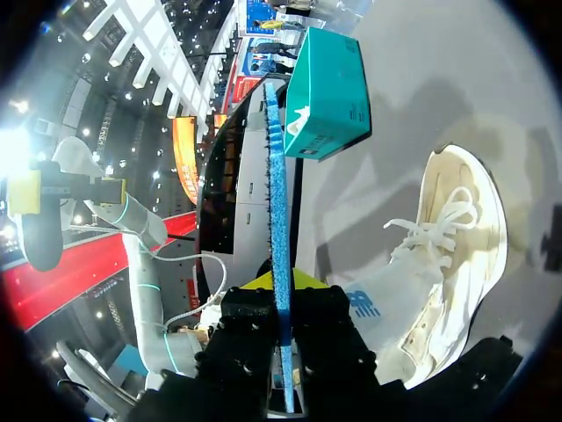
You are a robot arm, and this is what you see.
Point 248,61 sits 226.4 inches from the camera.
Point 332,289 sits 3.1 inches from the camera.
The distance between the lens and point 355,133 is 14.8 inches.
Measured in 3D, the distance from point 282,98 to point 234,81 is 206.7 inches.
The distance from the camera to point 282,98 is 101.7 inches.
